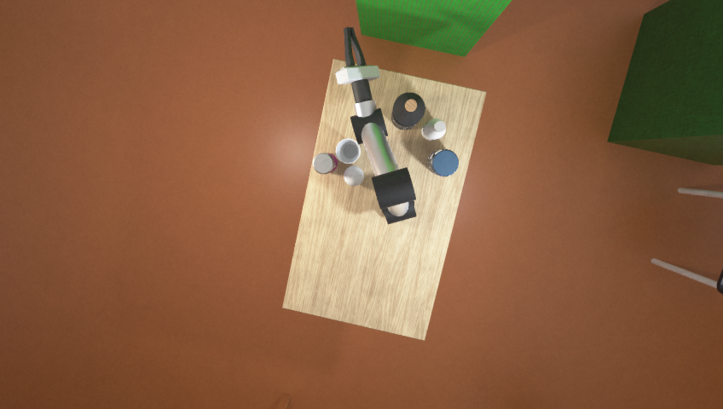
So how far away from us is the surface at (322, 157) in this picture, in meters? Leave out the unit.

1.30

So how far away from us is the bottle at (433, 129) in this picture, in meters? Leave out the unit.

1.21

So how far away from us is the ball at (354, 175) in this picture, in meters? Leave out the unit.

1.36

So how far away from us is the cup at (348, 151) in this picture, in meters? Leave out the unit.

1.41

So how far away from us is the surface at (355, 179) in this picture, in meters? Leave out the unit.

1.36

So how far away from us is the surface at (382, 125) in this picture, in meters? Leave out the unit.

1.21

Is the surface at (350, 56) out past 0.6 m from the camera? Yes or no?

yes

